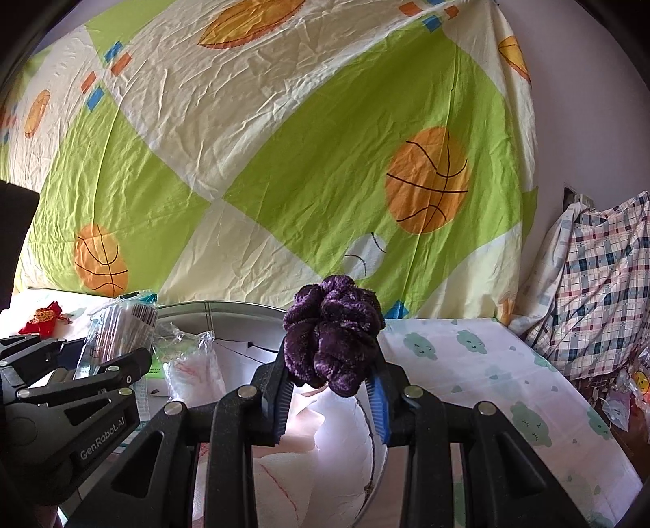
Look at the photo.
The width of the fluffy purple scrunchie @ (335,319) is 4.5 centimetres.
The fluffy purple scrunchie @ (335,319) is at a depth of 11.0 centimetres.
